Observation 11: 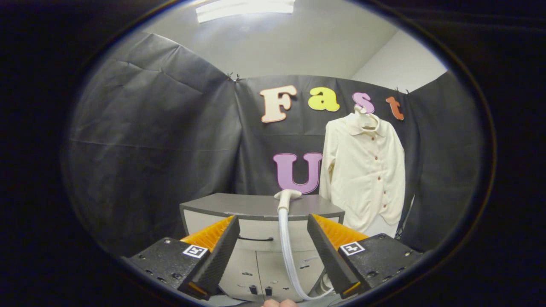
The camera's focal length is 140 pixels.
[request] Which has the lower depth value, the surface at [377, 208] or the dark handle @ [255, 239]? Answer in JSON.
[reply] {"answer": "dark handle @ [255, 239]"}
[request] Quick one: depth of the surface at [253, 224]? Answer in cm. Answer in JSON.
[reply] {"answer_cm": 33.6}
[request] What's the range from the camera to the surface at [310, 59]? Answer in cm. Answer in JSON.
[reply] {"answer_cm": 171.6}
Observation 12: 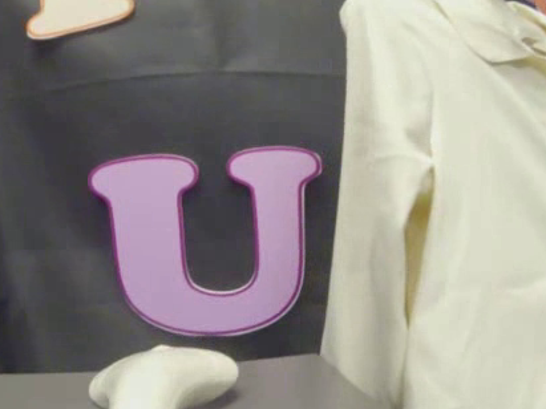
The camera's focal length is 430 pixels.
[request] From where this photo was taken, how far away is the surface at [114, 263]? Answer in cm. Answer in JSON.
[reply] {"answer_cm": 58.8}
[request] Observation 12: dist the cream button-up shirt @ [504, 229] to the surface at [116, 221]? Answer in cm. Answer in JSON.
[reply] {"answer_cm": 49.0}
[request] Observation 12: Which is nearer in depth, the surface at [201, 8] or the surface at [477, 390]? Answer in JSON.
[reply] {"answer": "surface at [477, 390]"}
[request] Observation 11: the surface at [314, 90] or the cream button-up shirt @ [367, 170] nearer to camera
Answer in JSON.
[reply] {"answer": "cream button-up shirt @ [367, 170]"}
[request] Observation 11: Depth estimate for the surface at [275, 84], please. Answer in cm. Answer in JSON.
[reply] {"answer_cm": 94.4}
